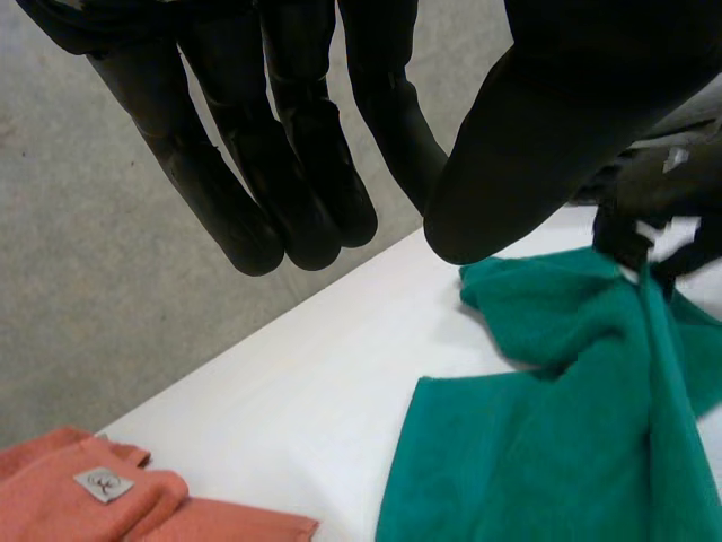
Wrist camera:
If the green towel at column 580, row 448 stays put, which way does the orange cloth at column 46, row 505 go to reach it, right or left?
right

Moving the small pale tag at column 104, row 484 toward the green towel at column 580, row 448: is that a move to the left or to the right in this view?
right

Is the small pale tag narrow enough to go between the gripper's fingers at their full opening of 6cm? Answer yes or no.
yes

